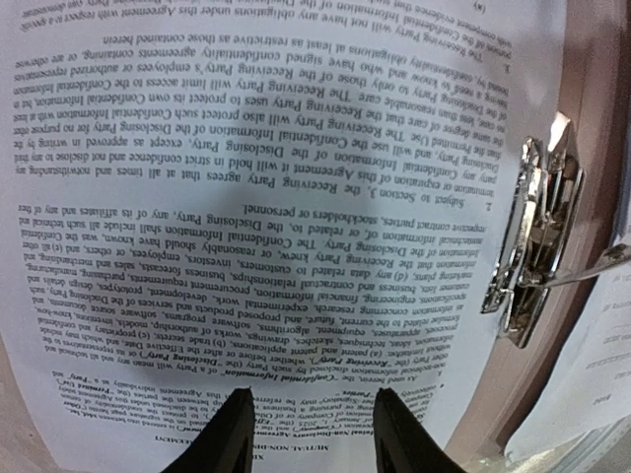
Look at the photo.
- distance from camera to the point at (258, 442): 13.4 cm
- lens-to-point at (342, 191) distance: 9.9 cm
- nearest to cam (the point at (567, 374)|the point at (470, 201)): the point at (470, 201)
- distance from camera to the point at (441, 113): 9.4 cm
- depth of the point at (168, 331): 11.0 cm
